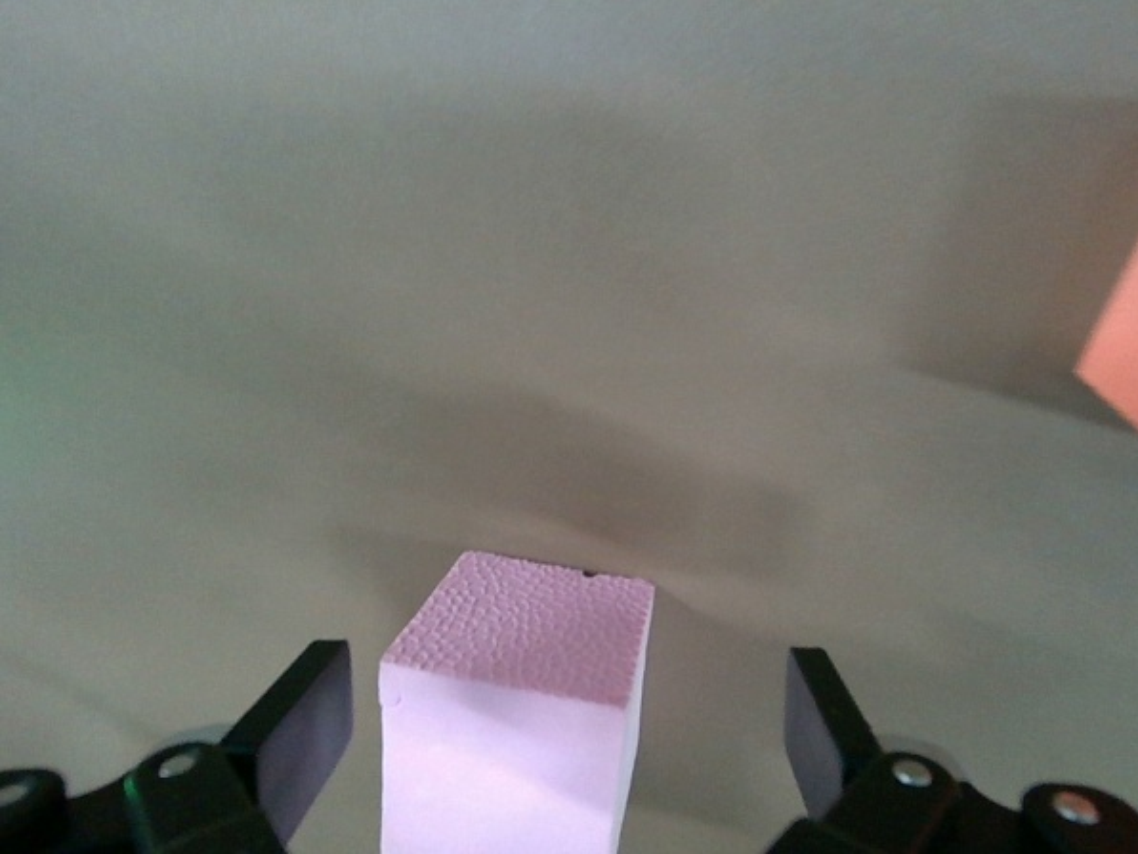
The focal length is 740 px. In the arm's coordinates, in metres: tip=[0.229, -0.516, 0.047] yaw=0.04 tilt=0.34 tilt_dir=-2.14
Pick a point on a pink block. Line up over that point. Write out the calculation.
Pink block: pixel (510, 677)
Spot straight below the gripper: (571, 680)
Gap right in the picture: about -0.014 m
Gap up in the picture: about -0.001 m
Picture right, in the arm's axes = (cos(yaw), sin(yaw)) = (cos(0.04), sin(0.04)) = (0.999, 0.040)
Picture up, in the arm's axes = (-sin(yaw), cos(yaw)) = (-0.040, 0.999)
Move = gap right * picture right + gap up * picture up = -0.014 * (0.999, 0.040) + (-0.001) * (-0.040, 0.999) = (-0.014, -0.002) m
New position = tip + move = (0.229, -0.516) + (-0.014, -0.002) = (0.215, -0.518) m
Distance to move = sqrt((-0.014)^2 + (-0.002)^2) = 0.014 m
Lined up before moving (within 0.02 m)? 0.014 < 0.02, so yes
